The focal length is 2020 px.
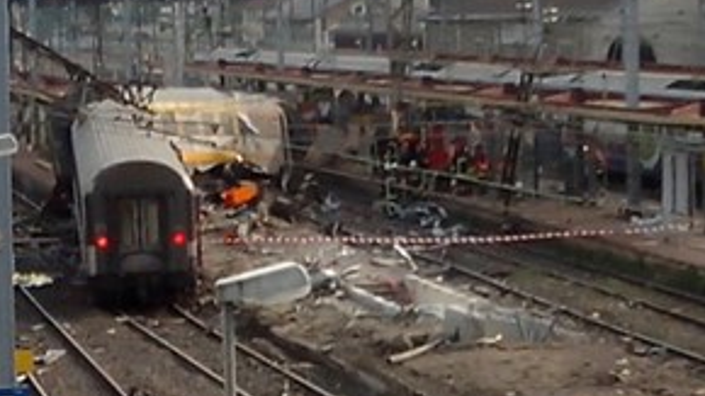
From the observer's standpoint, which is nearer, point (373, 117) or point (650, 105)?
point (650, 105)

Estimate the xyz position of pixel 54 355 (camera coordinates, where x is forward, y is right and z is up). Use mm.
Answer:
(28415, -4194, -2225)

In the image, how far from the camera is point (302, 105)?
2256 inches

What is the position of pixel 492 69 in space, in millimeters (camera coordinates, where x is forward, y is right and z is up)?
(53887, 3735, 3443)

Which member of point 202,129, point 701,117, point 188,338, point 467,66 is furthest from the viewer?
point 467,66

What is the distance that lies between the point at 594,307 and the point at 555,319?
1.59m

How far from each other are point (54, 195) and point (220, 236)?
11.0 ft

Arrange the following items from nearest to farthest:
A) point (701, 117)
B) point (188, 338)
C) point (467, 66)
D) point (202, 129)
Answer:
1. point (188, 338)
2. point (701, 117)
3. point (202, 129)
4. point (467, 66)

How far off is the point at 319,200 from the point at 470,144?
3805 millimetres

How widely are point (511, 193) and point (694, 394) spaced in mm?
20937

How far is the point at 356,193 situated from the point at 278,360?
885 inches

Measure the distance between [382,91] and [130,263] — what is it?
1532cm

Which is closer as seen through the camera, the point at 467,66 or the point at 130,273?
the point at 130,273

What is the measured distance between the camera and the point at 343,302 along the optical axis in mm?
31009

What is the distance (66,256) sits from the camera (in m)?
37.2

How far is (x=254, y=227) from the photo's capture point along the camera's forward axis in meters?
41.3

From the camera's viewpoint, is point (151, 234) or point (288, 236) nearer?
point (151, 234)

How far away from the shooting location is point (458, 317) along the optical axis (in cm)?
2794

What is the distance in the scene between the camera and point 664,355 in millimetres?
26259

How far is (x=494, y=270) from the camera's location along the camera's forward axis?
35.3 m

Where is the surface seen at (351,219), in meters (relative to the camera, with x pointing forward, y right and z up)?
(43.76, -0.03, -0.47)

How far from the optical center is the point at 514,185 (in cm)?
4396

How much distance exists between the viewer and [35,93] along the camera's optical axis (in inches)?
1830
